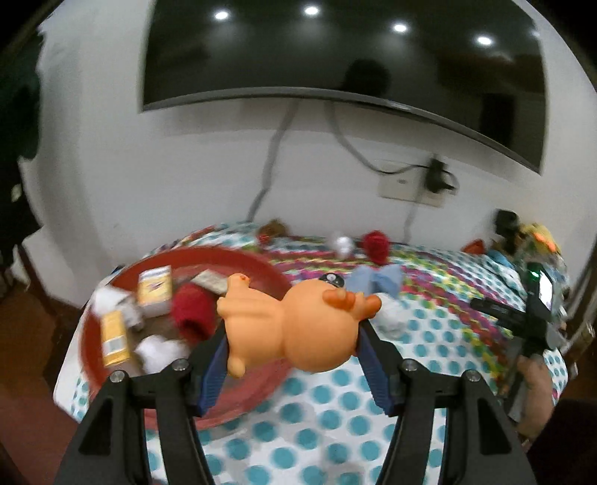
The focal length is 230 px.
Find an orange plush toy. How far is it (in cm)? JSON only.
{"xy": [312, 329], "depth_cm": 10.1}
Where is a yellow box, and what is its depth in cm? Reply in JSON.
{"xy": [115, 346], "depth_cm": 18.8}
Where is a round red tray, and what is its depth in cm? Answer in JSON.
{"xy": [239, 396], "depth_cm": 21.5}
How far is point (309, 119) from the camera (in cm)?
41.0
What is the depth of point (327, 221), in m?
0.536
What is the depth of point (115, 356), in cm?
17.8
